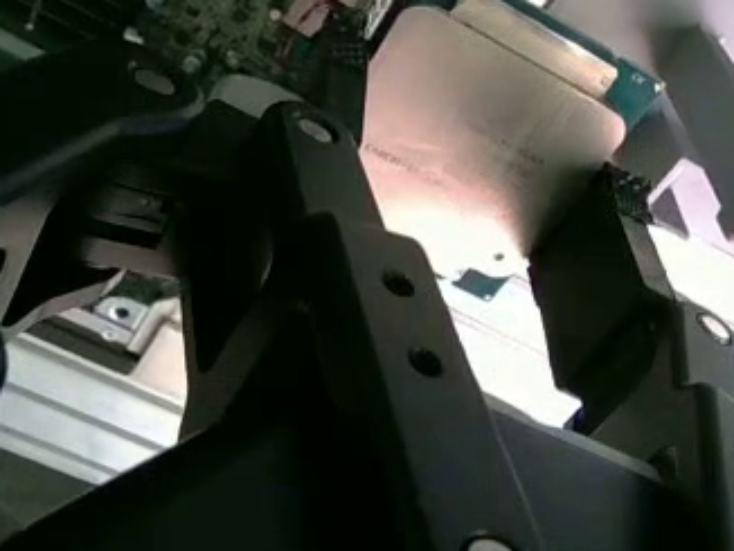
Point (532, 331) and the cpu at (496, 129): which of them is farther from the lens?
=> point (532, 331)
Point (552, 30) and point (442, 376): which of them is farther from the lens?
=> point (552, 30)
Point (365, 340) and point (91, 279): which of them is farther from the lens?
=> point (91, 279)
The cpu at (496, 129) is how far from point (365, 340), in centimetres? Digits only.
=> 7.1
